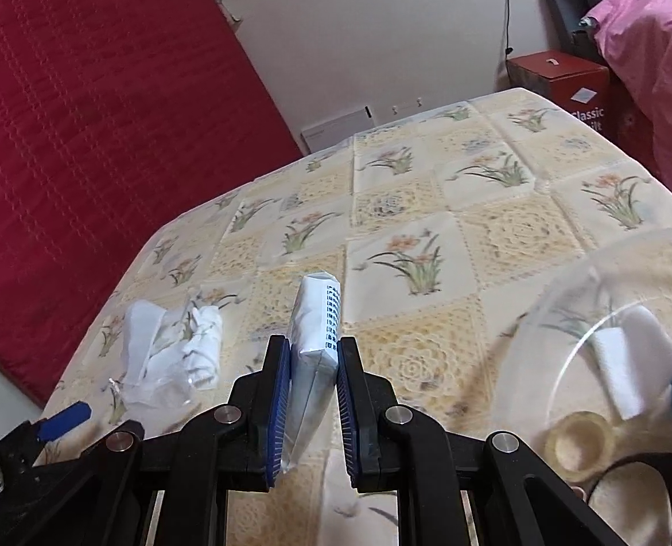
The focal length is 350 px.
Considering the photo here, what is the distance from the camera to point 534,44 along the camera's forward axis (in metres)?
1.210

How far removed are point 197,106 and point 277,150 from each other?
21.24 inches

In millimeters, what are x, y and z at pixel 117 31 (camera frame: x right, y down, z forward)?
(-712, -798, 797)

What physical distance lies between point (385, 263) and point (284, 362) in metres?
0.209

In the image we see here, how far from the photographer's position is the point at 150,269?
21.12 inches

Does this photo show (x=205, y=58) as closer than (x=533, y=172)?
No

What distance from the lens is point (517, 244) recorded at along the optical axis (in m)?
0.249

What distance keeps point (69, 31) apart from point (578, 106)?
1685 mm

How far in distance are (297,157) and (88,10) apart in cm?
129.7

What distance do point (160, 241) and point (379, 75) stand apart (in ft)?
4.617

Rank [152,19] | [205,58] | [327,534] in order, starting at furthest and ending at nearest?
1. [205,58]
2. [152,19]
3. [327,534]

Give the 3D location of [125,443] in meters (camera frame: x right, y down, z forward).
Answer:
(-0.044, 0.037, 0.059)

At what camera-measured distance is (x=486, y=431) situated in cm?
16.4

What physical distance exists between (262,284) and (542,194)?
285 mm

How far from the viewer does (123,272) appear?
78.0 cm

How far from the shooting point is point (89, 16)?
683 mm

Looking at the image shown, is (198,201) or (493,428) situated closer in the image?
(493,428)

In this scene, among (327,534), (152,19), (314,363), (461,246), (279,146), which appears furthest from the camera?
(279,146)

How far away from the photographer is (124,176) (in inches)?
32.47

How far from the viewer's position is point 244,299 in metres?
0.350

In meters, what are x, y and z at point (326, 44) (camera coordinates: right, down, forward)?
(-0.030, -1.114, 1.472)

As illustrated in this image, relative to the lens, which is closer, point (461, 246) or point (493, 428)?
point (493, 428)

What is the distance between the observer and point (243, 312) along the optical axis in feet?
1.095
